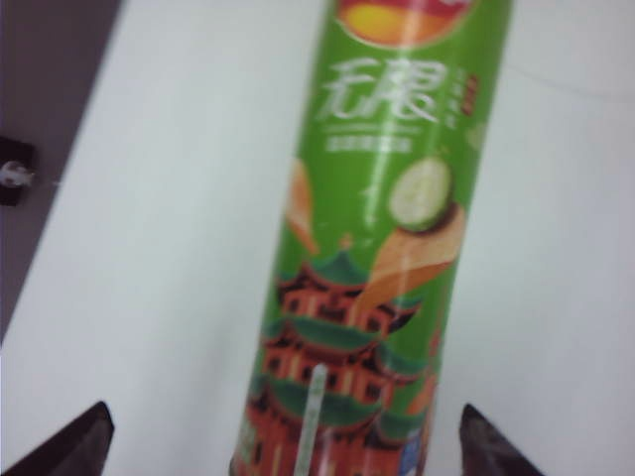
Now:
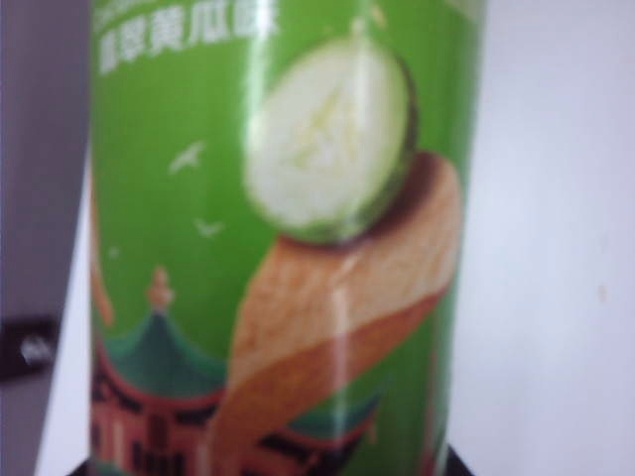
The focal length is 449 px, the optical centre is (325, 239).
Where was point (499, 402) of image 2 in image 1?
[594, 141]
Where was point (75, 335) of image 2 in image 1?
[130, 28]
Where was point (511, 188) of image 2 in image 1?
out of view
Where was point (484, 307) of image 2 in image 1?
[599, 46]
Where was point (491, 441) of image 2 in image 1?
[576, 179]
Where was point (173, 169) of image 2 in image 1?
moved
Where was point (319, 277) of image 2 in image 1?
moved
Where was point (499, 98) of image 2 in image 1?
out of view
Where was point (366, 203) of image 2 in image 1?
moved
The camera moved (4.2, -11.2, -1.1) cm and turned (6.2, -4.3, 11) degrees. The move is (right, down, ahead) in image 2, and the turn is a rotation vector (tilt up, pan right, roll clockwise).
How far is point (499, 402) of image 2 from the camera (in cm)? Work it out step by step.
Same point in image 1: (594, 141)
Lens distortion: small
With the camera's turn undone = (594, 141) rotated by (-6.2, 4.3, -11) degrees = (614, 134)
Shift in y = 134 − 402 = -268 px
Pixels from centre = 134 − 239 = -105 px
Depth = (focal length × move down − pixels from centre × move ahead) ÷ shift = (449 × (-11.2) − (-105) × (-1.1)) ÷ (-268) = (-5028.8 − 115.5) ÷ (-268) = -5144.3 ÷ (-268) = 19.2 cm
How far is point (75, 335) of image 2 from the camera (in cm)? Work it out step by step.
Same point in image 1: (130, 28)
Lens distortion: small
With the camera's turn undone = (130, 28) rotated by (-6.2, 4.3, -11) degrees = (146, 124)
Shift in y = 124 − 335 = -211 px
Pixels from centre = 124 − 239 = -115 px
Depth = (focal length × move down − pixels from centre × move ahead) ÷ shift = (449 × (-11.2) − (-115) × (-1.1)) ÷ (-211) = (-5028.8 − 126.5) ÷ (-211) = -5155.3 ÷ (-211) = 24.4 cm
